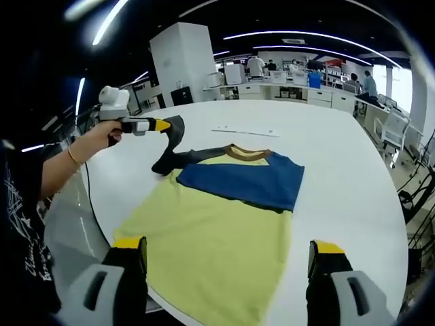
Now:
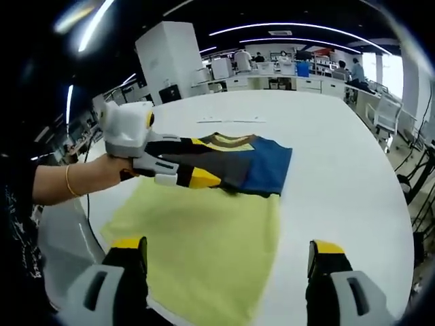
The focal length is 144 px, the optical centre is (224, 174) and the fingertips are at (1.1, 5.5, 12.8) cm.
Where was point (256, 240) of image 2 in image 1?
[268, 251]
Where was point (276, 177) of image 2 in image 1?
[289, 194]
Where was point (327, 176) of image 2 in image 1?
[334, 195]
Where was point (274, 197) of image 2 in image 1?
[287, 214]
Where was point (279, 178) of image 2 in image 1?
[292, 196]
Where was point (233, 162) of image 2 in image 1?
[248, 176]
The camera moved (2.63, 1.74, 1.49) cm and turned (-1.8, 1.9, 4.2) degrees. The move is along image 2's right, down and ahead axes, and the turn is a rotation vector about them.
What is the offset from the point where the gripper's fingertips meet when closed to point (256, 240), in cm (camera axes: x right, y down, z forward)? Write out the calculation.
In image 1: (268, 251)
Lens distortion: too large to triangulate
Estimated depth ≈ 18.9 cm
Right of the camera ≈ 4.6 cm
Down from the camera ≈ 9.6 cm
From the fingertips = (right, down, depth) - fingertips = (4.6, 9.6, 18.9) - (1.1, 5.5, 12.8) = (3.5, 4.1, 6.1) cm
Between the fingers? no
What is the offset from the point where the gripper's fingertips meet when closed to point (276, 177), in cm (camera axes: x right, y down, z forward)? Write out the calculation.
In image 1: (289, 194)
Lens distortion: small
Without the rotation = (289, 194) rotated by (1.8, -1.9, -4.2) degrees = (284, 185)
Shift in x = 284 - 276 = 8 px, too small to triangulate
Estimated depth ≈ 26.1 cm
Right of the camera ≈ 10.0 cm
Down from the camera ≈ 0.6 cm
From the fingertips = (right, down, depth) - fingertips = (10.0, 0.6, 26.1) - (1.1, 5.5, 12.8) = (8.9, -4.9, 13.3) cm
Between the fingers? no
